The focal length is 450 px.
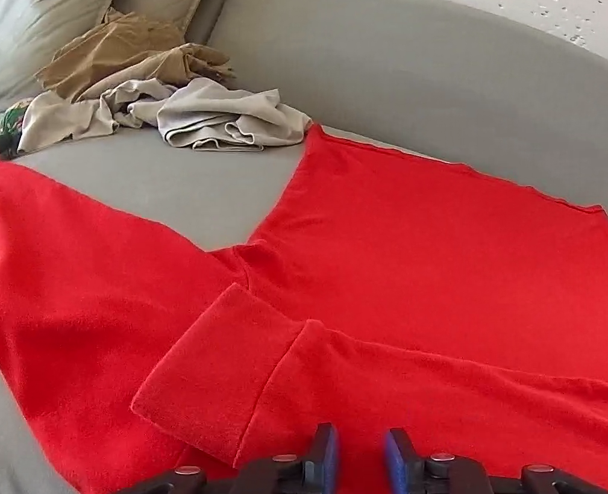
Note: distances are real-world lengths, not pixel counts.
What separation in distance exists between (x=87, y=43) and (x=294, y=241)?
523 mm

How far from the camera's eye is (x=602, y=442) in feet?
0.545

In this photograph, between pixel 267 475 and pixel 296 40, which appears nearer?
pixel 267 475

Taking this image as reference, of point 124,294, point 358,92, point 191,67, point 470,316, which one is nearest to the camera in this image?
point 124,294

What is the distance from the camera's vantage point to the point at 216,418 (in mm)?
128

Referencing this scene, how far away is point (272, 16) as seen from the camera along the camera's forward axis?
2.255ft

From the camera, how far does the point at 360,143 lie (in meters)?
0.538

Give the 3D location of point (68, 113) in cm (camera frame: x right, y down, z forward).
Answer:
(-30.9, -18.6, 51.2)

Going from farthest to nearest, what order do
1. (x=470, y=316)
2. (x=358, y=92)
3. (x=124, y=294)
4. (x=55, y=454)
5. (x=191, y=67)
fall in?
1. (x=358, y=92)
2. (x=191, y=67)
3. (x=470, y=316)
4. (x=124, y=294)
5. (x=55, y=454)

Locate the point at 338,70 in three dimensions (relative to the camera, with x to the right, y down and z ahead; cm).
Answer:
(4.6, -27.3, 64.9)

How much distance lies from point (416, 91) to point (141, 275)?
1.705ft

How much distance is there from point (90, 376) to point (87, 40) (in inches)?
23.92

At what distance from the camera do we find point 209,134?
1.557 feet

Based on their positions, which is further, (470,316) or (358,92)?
(358,92)

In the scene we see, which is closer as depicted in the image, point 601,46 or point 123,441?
point 123,441

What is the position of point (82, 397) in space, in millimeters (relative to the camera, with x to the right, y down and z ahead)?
(-87, 54, 151)

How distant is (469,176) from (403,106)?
17.1 cm

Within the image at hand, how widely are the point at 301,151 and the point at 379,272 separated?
23.9 cm

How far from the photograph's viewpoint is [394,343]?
0.221m

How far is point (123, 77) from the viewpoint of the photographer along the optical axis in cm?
53.3

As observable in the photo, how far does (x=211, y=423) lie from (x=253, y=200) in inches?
10.19

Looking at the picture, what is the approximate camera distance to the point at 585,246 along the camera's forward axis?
0.413 metres

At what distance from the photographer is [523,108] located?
0.559 meters
